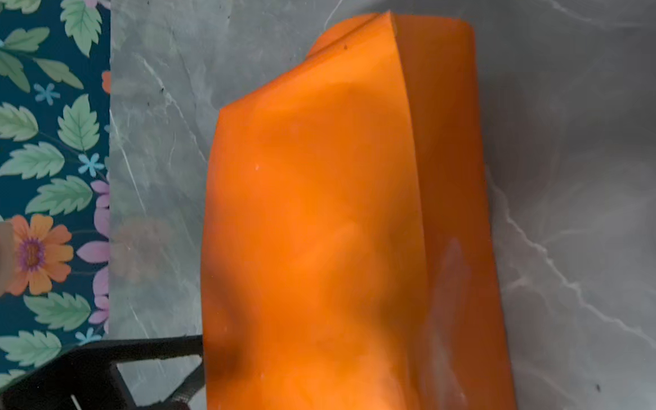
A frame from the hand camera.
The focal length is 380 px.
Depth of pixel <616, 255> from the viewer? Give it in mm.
126 millimeters
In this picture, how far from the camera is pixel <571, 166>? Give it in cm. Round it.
14 centimeters
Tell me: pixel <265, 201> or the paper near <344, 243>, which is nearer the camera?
The paper near <344, 243>
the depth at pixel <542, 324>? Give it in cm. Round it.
15 centimeters
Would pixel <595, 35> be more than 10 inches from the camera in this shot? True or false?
False
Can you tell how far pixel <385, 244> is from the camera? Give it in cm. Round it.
12 centimeters
